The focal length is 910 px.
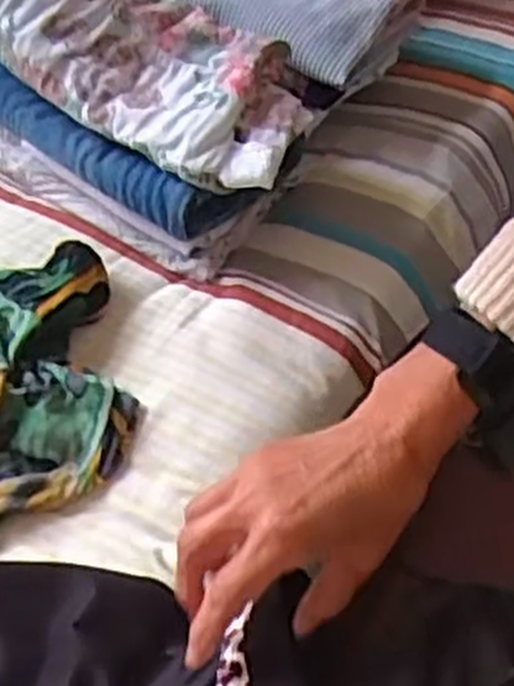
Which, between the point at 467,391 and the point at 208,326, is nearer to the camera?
the point at 467,391

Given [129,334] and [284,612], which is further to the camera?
[129,334]

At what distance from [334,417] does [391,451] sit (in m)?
0.207

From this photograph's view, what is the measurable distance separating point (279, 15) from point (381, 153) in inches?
5.76

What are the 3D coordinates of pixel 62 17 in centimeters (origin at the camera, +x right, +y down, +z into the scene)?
(-14.7, -24.5, 67.7)

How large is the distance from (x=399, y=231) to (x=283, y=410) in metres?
0.197

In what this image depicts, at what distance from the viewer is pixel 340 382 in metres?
0.663

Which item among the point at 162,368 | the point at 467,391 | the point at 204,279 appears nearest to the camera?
the point at 467,391

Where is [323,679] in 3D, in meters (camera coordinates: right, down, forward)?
(0.033, 0.167, 0.470)

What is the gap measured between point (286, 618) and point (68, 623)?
5.07 inches

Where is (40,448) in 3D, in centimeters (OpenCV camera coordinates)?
(-14.0, 6.7, 60.3)

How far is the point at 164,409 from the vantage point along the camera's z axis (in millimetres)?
626

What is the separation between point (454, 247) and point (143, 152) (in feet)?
0.904

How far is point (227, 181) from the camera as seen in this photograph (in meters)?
0.651

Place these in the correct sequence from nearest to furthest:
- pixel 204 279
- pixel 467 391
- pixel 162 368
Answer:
1. pixel 467 391
2. pixel 162 368
3. pixel 204 279

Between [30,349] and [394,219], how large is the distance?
1.010 feet

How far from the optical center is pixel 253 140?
0.661 meters

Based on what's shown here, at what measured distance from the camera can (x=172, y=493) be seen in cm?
59.4

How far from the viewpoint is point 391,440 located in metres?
0.448

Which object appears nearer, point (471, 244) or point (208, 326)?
point (208, 326)

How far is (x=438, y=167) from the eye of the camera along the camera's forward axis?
0.765 meters

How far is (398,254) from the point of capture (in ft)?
2.382

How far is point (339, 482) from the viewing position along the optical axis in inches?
17.42
